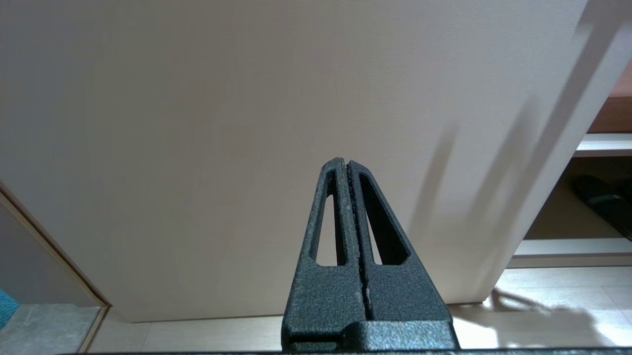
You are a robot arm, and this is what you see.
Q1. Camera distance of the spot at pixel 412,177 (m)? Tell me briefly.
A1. The spot at pixel 412,177 sits about 0.541 meters away.

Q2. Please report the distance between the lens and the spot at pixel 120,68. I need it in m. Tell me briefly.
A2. Looks like 0.407 meters.

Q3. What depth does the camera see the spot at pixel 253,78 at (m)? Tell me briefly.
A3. Estimated at 0.423 meters.

